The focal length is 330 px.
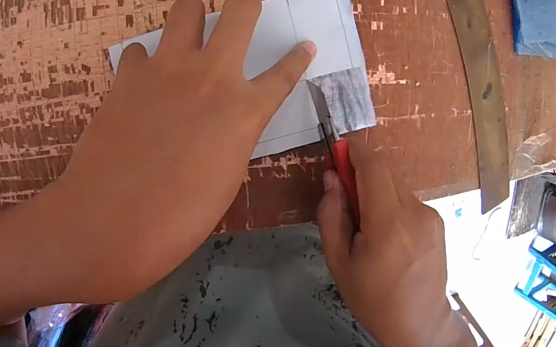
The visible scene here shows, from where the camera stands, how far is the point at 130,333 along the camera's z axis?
0.241 m

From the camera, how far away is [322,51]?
219mm

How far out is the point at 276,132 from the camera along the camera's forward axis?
9.15 inches

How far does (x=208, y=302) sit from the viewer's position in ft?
0.878

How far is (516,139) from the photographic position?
0.288m

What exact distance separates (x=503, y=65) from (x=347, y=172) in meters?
0.207

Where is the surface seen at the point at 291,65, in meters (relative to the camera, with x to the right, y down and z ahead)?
(0.009, -0.064, 0.190)

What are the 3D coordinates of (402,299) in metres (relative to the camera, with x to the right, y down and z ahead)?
(0.076, 0.076, 0.179)

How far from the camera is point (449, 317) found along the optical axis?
0.681ft

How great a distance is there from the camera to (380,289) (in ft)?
0.581

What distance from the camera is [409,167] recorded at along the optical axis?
27.1 cm

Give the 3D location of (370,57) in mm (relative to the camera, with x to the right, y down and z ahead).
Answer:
(71, -86, 231)

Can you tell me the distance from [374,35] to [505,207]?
1.748 metres

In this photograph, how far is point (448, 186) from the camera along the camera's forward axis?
0.939 feet
